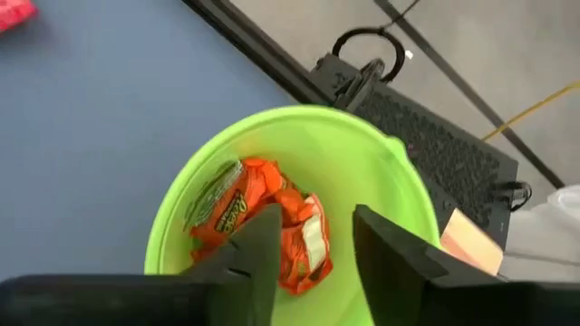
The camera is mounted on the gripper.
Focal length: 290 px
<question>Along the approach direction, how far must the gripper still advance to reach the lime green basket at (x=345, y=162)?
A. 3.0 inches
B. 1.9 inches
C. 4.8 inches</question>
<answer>A. 3.0 inches</answer>
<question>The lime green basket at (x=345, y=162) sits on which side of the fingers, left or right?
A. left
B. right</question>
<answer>B. right</answer>
